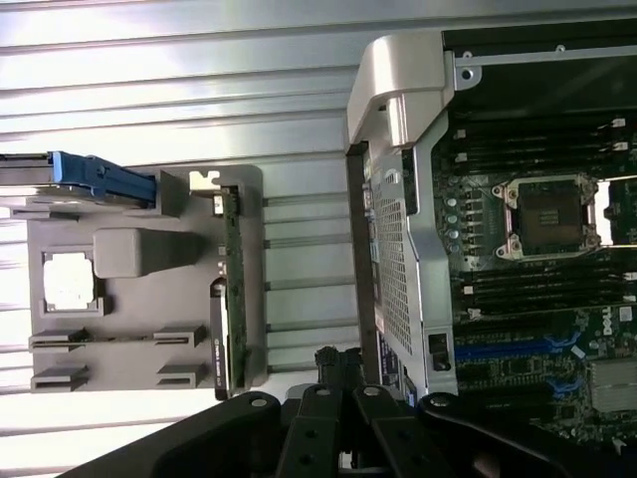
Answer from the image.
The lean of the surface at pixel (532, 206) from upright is 89°.
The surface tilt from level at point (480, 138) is 9°.
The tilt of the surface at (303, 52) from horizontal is 0°.
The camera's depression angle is 89°.
